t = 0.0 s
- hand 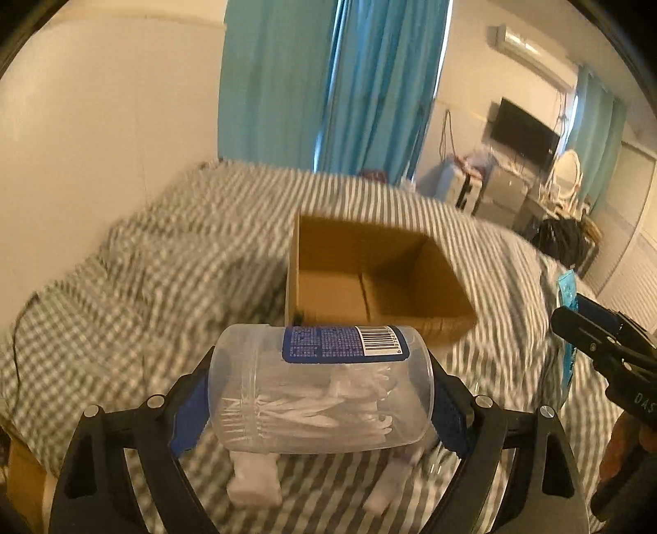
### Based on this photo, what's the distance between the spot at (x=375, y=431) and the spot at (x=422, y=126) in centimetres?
239.4 cm

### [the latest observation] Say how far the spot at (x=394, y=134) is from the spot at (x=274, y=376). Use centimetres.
244.7 cm

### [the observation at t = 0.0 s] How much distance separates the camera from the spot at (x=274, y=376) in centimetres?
8.6 cm

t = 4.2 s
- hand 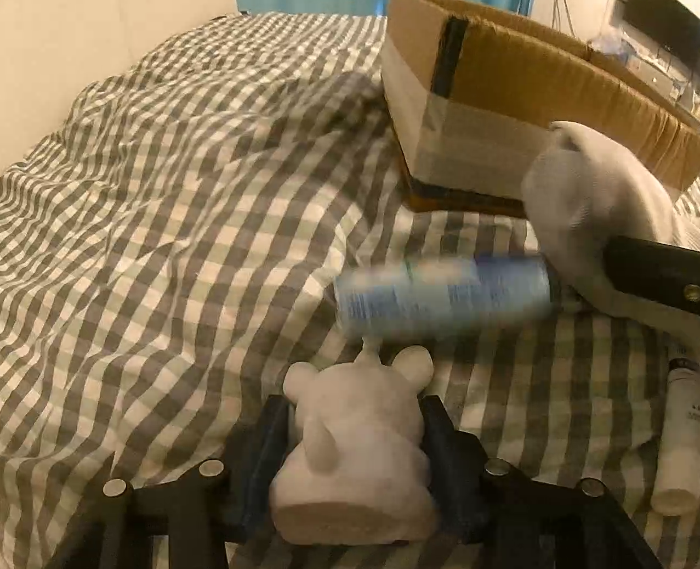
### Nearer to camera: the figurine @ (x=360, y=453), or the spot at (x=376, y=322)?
the figurine @ (x=360, y=453)

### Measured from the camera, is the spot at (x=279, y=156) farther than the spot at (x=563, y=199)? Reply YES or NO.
YES

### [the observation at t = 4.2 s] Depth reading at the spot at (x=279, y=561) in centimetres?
7.9 cm

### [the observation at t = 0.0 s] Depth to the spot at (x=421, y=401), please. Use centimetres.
8.5 cm

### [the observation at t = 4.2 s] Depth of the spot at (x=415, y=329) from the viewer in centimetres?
11.6 cm

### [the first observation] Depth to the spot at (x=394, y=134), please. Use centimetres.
197.0 cm

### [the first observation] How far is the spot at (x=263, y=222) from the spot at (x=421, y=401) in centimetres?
46.7 cm

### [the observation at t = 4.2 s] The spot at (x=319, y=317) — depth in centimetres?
13.3 cm

